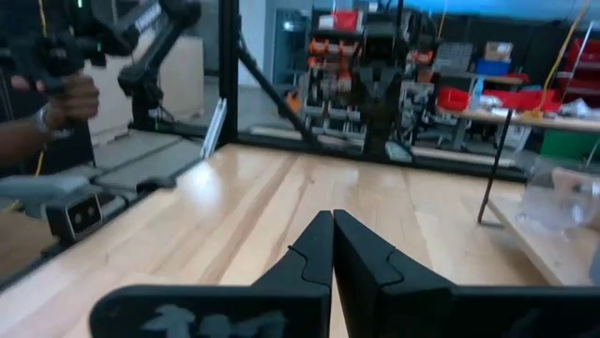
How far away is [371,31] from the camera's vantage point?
454 mm

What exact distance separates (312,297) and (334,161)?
26.20 inches

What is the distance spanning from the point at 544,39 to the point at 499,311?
4.856 metres

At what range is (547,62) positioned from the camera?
3601 millimetres

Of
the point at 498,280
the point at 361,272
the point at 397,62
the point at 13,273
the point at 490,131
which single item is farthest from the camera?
the point at 490,131

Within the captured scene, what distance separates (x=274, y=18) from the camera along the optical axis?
4499 millimetres

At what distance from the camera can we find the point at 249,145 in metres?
0.753

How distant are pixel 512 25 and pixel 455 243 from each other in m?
4.423

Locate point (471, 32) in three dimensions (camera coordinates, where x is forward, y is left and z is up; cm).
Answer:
(380.7, -215.7, 175.0)

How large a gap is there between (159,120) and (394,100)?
2.044 ft

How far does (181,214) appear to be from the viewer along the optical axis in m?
0.432

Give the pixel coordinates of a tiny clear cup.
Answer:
(562, 192)

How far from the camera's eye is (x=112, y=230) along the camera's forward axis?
38.3 centimetres

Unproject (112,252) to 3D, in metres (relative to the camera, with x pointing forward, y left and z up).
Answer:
(0.345, 0.217, -0.094)

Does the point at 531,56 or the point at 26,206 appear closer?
the point at 26,206

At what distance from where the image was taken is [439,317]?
0.038m

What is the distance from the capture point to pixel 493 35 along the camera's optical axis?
12.268 ft

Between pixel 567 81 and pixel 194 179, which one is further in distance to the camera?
pixel 567 81
